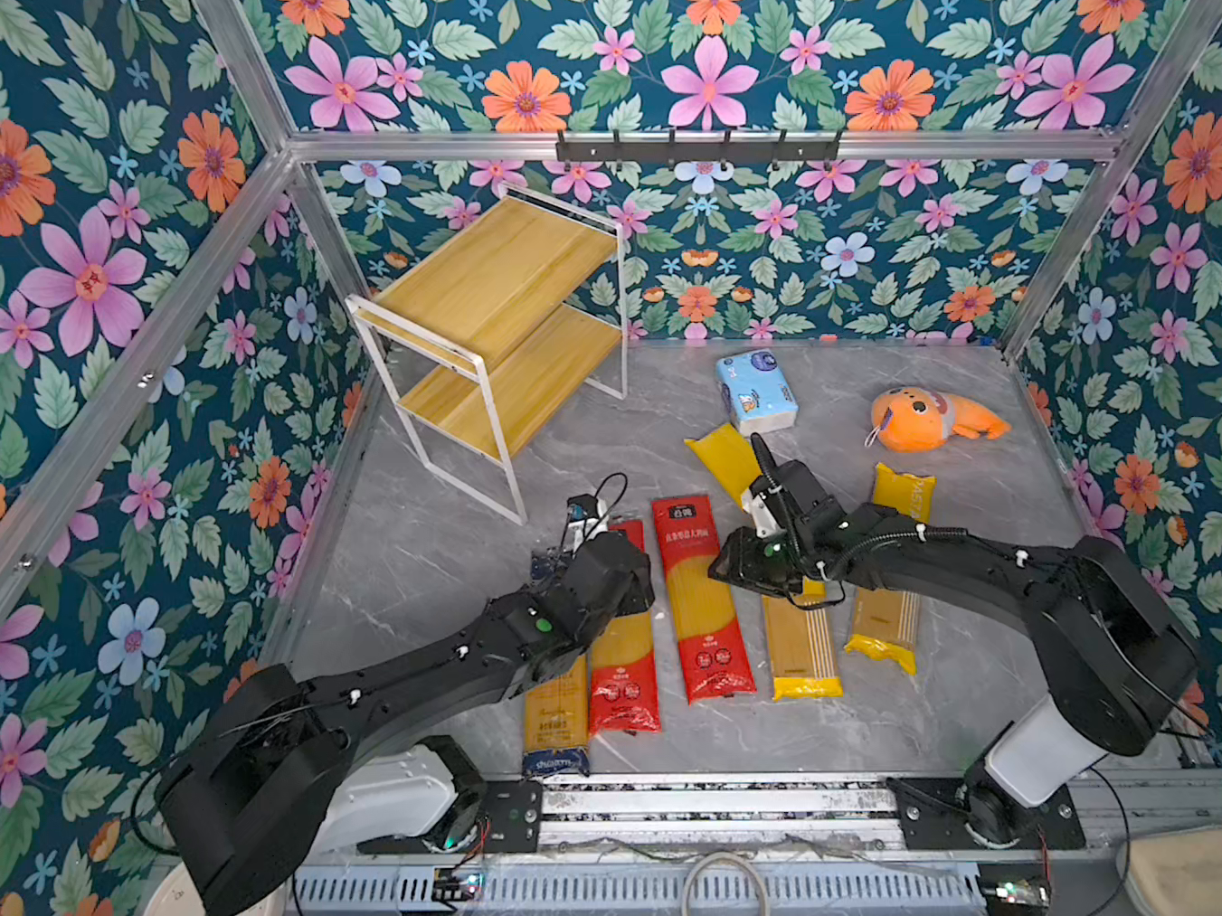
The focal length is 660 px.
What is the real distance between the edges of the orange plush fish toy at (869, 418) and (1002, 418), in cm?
23.6
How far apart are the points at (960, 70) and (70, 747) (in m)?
1.265
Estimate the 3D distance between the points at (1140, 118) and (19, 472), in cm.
134.1
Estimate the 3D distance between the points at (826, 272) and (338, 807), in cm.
99.2
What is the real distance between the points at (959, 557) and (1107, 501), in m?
0.639
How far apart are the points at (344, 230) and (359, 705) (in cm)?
84.5
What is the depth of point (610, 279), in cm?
119.0
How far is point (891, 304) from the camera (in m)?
1.201
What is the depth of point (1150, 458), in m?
0.937
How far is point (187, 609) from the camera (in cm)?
79.9
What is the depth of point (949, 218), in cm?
106.5
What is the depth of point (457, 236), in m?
0.897
